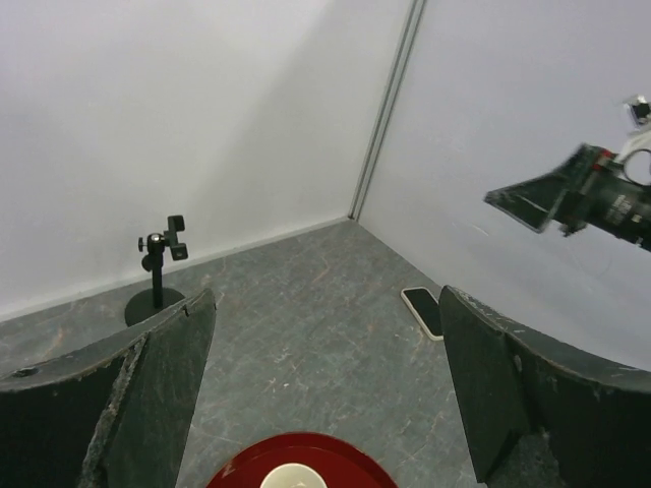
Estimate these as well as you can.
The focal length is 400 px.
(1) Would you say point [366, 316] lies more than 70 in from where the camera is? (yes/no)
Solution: no
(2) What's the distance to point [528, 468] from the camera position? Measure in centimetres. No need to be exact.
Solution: 8 cm
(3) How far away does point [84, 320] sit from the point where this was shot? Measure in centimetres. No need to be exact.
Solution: 69 cm
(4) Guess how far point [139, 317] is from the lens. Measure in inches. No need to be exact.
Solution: 28 in
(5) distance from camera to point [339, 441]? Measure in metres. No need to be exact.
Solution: 0.59 m
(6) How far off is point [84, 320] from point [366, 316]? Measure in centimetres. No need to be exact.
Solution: 53 cm
